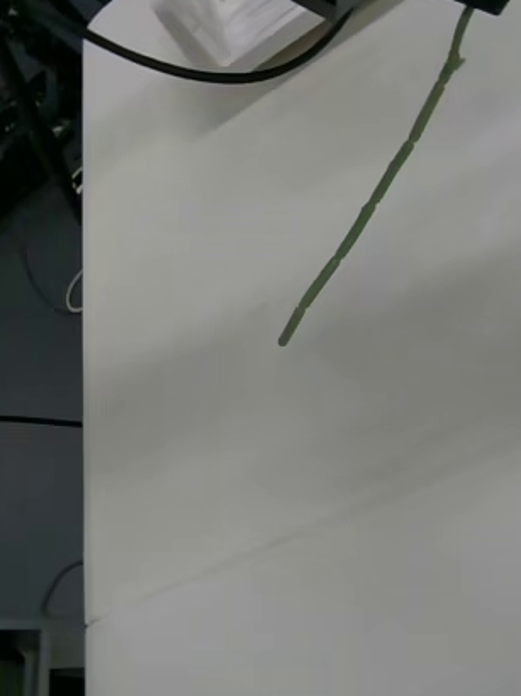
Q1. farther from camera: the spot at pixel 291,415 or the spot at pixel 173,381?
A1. the spot at pixel 173,381

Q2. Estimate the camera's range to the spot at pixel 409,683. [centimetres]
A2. It's roughly 34.0 centimeters from the lens.

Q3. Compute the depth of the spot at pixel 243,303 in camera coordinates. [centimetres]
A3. I'd estimate 52.8 centimeters.

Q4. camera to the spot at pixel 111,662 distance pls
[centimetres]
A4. Estimated at 44.7 centimeters.

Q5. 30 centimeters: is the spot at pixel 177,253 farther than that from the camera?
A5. Yes

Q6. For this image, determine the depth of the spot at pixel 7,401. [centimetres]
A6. Maybe 199.2 centimeters.

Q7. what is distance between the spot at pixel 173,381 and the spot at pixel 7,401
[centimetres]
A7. Somewhere around 161.6 centimeters.

